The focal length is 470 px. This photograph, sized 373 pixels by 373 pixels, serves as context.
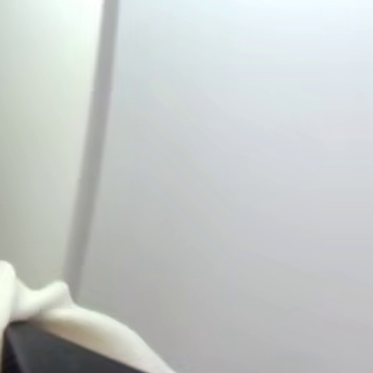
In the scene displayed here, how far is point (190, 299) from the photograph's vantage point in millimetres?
637

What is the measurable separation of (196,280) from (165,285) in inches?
1.87

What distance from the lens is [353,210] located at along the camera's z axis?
576mm

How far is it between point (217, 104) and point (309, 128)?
13.9 centimetres

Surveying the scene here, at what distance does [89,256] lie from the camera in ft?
2.32

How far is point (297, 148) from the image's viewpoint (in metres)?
0.62

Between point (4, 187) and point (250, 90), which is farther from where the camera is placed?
point (4, 187)

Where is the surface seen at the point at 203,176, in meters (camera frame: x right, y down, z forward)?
(0.024, -0.014, 0.659)

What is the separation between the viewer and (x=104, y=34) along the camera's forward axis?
0.75 meters

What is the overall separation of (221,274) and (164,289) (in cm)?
8.7

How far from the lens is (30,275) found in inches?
28.94

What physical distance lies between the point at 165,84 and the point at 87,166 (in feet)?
0.58

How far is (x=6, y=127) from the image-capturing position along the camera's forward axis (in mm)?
806

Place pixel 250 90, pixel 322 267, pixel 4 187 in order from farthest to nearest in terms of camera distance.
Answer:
1. pixel 4 187
2. pixel 250 90
3. pixel 322 267

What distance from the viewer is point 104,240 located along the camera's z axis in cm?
70.1

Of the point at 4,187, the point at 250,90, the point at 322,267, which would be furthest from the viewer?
the point at 4,187

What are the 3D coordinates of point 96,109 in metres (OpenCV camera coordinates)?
(-0.142, -0.123, 0.739)

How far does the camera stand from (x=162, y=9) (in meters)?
0.72

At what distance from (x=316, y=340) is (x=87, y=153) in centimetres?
44.0

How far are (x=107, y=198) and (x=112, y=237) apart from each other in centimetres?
6.1

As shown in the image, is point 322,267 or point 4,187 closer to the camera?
point 322,267

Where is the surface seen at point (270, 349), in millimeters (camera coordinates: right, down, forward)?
(122, 201, 585)

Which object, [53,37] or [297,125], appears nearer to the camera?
[297,125]
